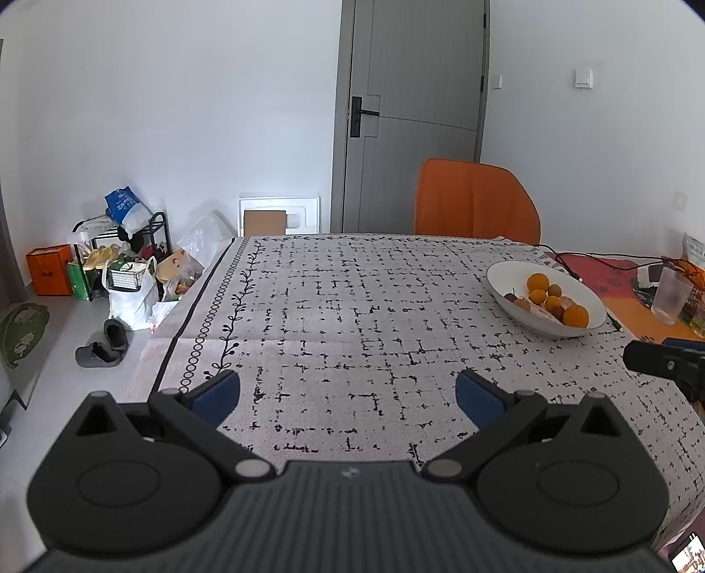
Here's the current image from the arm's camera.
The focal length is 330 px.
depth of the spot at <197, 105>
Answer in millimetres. 1452mm
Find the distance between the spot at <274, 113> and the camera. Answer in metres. 1.547m
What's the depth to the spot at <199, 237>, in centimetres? 160.5cm
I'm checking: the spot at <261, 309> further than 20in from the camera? no
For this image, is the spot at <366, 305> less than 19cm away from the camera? no
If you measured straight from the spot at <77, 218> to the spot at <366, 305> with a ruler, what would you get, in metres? 2.244m
